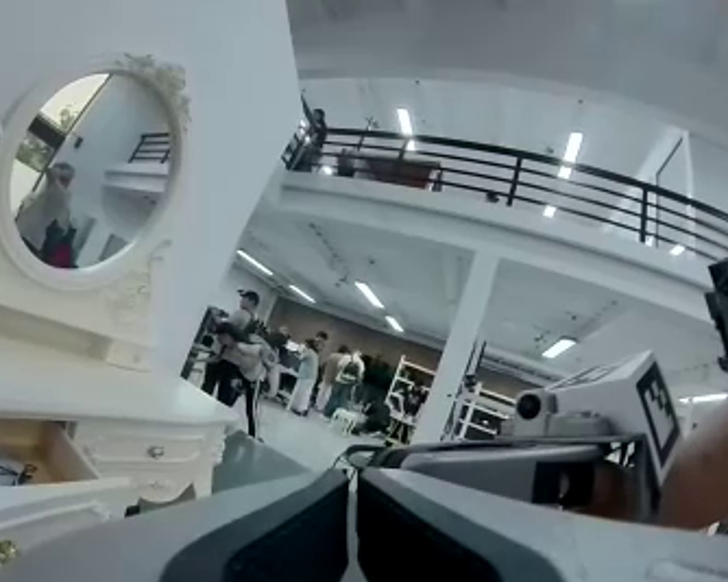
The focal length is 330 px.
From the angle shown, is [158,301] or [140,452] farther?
[158,301]

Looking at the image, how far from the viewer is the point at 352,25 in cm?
372.0

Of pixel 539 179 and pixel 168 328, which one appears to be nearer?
pixel 168 328

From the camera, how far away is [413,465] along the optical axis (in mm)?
125

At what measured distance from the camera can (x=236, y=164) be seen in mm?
1178

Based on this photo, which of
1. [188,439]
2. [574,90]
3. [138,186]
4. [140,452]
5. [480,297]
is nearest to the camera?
[140,452]

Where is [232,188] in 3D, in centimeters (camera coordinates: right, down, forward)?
(-50.8, -40.1, 120.0)

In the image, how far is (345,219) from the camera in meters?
3.38

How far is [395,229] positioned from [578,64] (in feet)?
9.40

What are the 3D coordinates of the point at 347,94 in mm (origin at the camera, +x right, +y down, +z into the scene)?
(-247, -3045, 4707)

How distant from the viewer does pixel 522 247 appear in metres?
2.76

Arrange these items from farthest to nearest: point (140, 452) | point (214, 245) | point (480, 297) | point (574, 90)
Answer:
point (574, 90) > point (480, 297) > point (214, 245) > point (140, 452)

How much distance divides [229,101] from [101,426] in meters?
1.07

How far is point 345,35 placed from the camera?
12.483 feet

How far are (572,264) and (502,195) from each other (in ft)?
3.29

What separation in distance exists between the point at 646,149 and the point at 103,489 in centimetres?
555.1

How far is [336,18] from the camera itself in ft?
12.29

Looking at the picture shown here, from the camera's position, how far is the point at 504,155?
323.1cm

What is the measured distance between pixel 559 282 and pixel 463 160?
5.355 ft

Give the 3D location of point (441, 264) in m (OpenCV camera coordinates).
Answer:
(0.896, -0.308, 3.756)

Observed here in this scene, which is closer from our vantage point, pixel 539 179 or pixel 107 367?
pixel 107 367

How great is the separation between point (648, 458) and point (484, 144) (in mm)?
3770

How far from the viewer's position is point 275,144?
1381 mm
